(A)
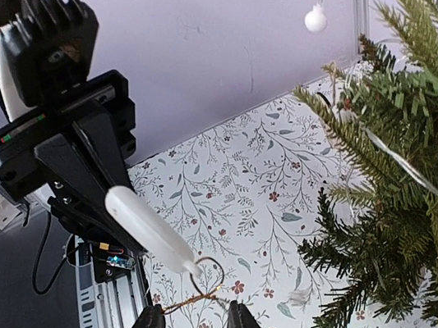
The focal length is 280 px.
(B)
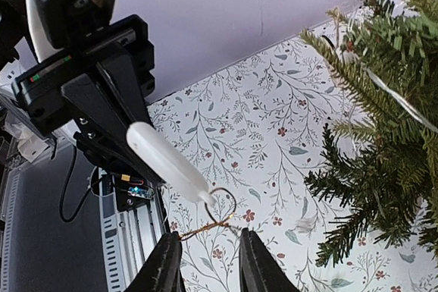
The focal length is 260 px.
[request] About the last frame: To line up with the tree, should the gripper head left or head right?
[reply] right
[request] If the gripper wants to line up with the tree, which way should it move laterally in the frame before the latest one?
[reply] right
